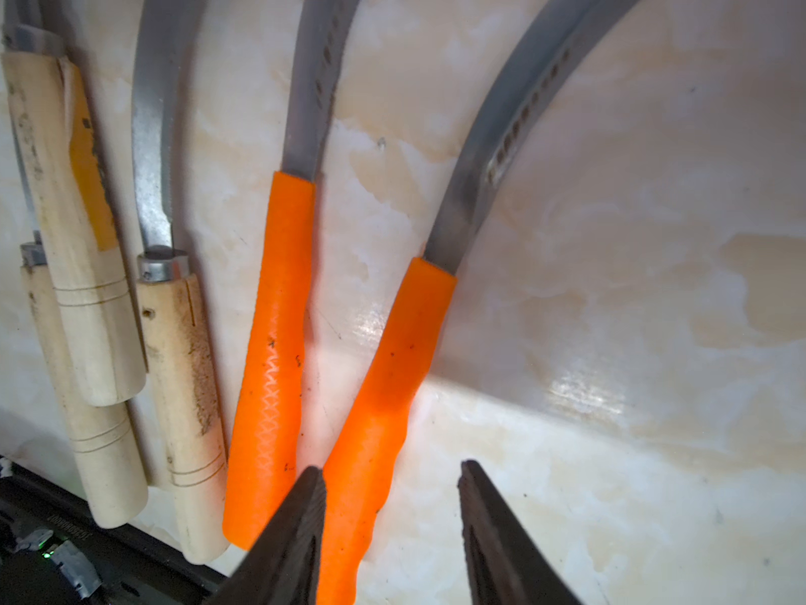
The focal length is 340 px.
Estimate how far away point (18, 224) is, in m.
0.166
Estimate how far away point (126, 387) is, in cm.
15.0
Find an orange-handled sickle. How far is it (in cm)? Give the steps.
Position in the image: (261, 480)
Opposite edges: (246, 359), (302, 364)
Apparent span = √((302 - 246)² + (364 - 359)²) = 56 px
Real span ≈ 2.1 cm
Distance from the camera = focal length · real span / apparent span = 340 · 2.1 / 56 = 12.8 cm
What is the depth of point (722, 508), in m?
0.105
